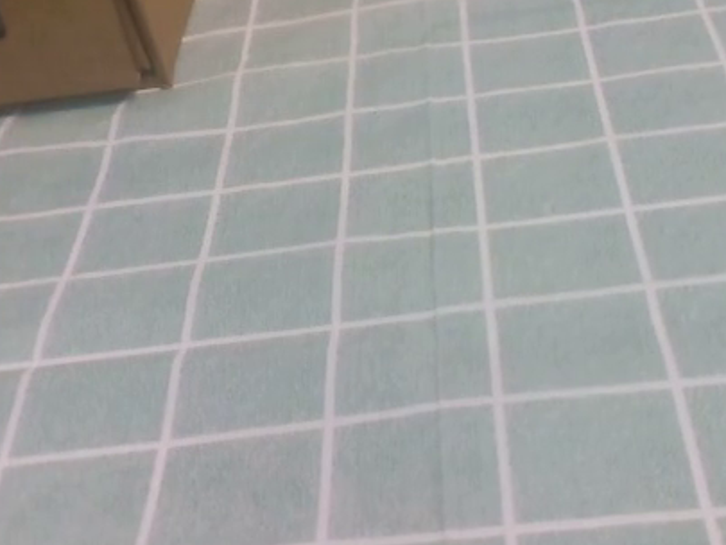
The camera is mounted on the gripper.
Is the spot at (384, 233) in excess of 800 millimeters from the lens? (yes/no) no
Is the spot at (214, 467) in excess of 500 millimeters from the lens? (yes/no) no
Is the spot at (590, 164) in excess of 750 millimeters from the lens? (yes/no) no
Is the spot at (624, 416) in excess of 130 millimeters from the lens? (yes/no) yes
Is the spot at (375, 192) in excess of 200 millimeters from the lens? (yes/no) yes
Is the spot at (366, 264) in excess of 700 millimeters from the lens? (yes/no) no
